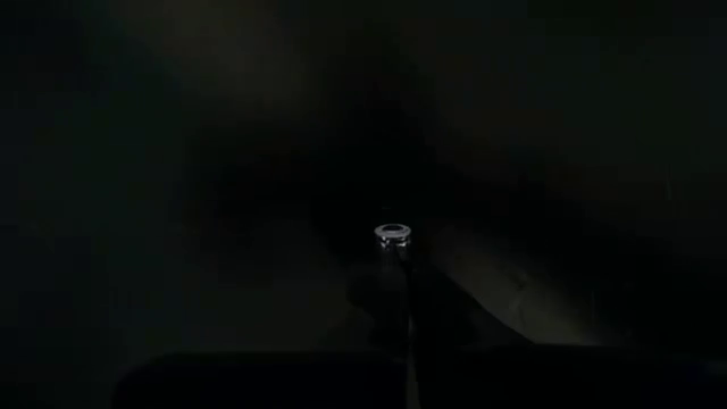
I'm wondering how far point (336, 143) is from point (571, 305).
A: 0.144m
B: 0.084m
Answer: B: 0.084m
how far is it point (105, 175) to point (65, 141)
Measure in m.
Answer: 0.013m.
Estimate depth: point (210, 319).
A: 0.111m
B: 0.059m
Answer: A: 0.111m
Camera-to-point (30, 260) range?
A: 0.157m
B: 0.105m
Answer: B: 0.105m
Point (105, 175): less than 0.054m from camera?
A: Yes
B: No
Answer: B: No
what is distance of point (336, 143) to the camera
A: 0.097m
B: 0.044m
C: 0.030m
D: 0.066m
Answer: A: 0.097m
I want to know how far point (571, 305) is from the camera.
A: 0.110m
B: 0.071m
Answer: A: 0.110m
